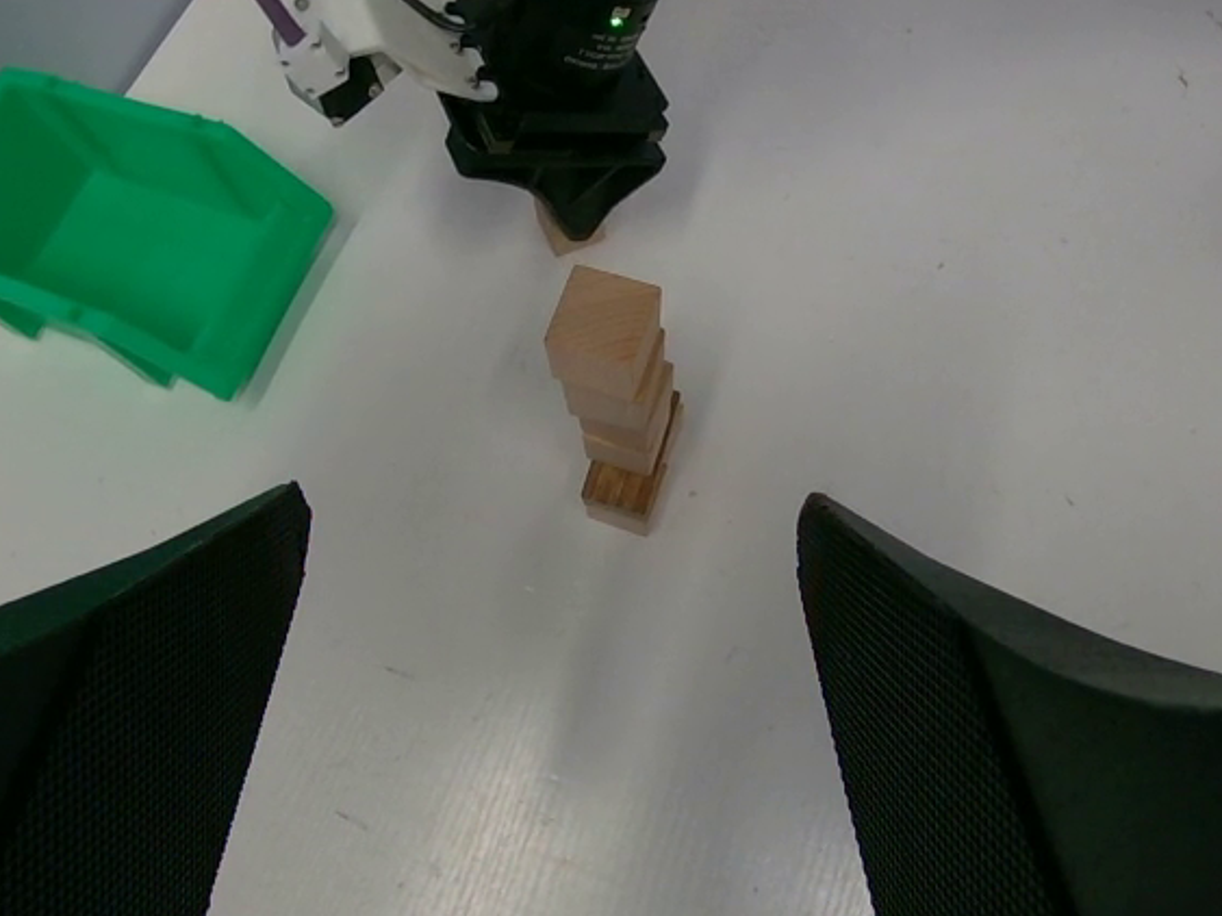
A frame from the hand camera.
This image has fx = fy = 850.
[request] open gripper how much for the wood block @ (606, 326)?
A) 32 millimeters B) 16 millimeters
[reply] A) 32 millimeters
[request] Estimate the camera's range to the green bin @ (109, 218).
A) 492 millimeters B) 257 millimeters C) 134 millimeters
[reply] A) 492 millimeters
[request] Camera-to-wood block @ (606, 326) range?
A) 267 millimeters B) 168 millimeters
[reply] A) 267 millimeters
